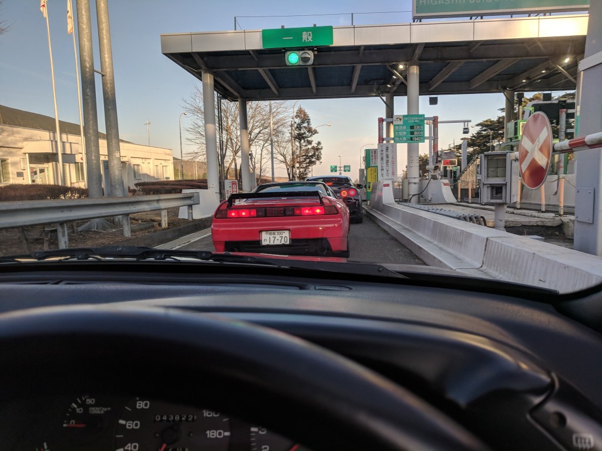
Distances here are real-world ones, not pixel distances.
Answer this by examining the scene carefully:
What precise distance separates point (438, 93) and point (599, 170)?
23.1m

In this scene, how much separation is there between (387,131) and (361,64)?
653cm

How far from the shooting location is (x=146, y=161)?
59312 mm

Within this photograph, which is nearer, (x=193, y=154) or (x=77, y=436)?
(x=77, y=436)

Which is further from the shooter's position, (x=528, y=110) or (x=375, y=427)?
(x=528, y=110)

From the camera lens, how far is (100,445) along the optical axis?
1037 millimetres

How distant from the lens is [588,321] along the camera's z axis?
1.31 m

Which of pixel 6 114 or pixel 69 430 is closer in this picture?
pixel 69 430

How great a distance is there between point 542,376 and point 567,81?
28.7 m

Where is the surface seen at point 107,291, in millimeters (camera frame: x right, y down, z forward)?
(-661, 226, 1389)

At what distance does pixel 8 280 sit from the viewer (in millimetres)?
1711

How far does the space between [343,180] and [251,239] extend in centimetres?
918

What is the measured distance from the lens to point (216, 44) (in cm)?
1590

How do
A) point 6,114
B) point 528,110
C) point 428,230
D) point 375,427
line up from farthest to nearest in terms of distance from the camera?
point 6,114
point 528,110
point 428,230
point 375,427

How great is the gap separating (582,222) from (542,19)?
596 inches

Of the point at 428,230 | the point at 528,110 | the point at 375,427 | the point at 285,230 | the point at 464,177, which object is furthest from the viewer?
the point at 464,177

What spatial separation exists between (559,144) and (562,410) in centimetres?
343

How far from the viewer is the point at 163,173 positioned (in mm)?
67188

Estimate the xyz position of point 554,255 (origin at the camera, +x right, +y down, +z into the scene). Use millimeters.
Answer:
(2123, 249, 3416)

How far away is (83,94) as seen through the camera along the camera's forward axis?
31.3 feet

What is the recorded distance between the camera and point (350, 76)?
21.7 meters

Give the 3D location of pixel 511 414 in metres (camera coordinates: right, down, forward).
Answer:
(0.43, 0.39, 0.83)

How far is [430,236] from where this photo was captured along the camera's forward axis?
24.6ft
